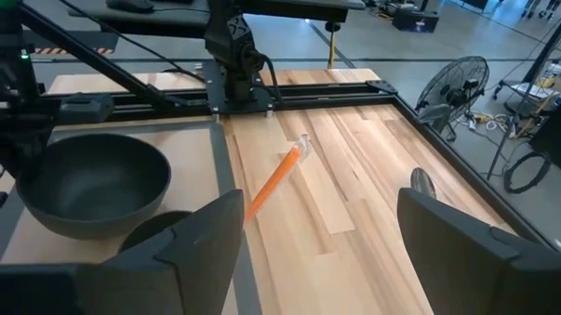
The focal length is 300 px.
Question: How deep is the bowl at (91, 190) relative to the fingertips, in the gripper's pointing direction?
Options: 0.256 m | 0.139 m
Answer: 0.256 m

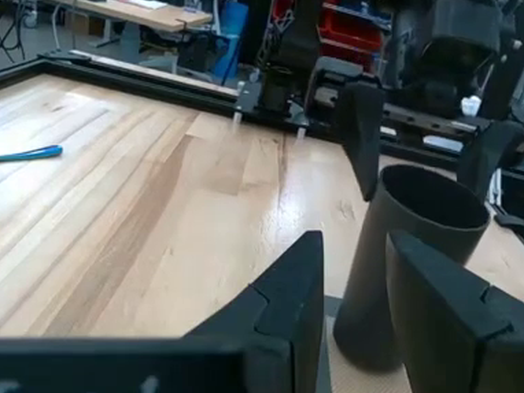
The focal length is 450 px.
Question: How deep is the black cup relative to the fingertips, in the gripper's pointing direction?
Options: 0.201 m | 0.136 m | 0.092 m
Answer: 0.201 m

